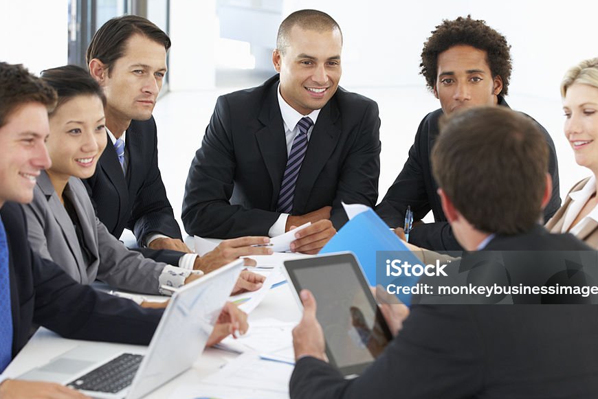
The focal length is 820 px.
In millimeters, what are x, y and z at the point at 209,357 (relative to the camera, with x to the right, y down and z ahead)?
(-207, 368, 1906)

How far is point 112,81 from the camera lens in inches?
132

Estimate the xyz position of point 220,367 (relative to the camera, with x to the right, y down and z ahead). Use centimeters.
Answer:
(-18, 38, 185)

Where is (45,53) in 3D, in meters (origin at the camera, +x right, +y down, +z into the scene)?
(-1.58, -0.91, 5.11)

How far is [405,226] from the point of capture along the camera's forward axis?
11.2 feet

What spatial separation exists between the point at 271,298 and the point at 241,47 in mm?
14049

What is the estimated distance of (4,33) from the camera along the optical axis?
4109 millimetres

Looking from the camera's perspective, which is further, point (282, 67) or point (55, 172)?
point (282, 67)

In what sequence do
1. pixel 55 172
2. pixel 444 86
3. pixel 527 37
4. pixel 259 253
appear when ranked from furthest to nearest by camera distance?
pixel 527 37, pixel 444 86, pixel 259 253, pixel 55 172

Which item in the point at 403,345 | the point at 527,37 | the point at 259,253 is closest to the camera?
the point at 403,345

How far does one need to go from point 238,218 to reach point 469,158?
208cm

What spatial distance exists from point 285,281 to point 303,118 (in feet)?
4.14

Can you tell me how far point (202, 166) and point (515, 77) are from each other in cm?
1240

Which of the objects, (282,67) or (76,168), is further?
(282,67)

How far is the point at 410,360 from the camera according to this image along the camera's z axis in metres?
1.38

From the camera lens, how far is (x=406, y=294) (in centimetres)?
213

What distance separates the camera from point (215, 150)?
3.67 m

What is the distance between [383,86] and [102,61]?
12.6 m

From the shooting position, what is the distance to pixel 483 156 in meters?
1.39

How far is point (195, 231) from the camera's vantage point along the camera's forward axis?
3.52 metres

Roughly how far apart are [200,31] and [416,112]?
4.16m

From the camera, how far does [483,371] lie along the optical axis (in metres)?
1.35

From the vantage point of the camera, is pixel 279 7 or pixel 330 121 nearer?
pixel 330 121
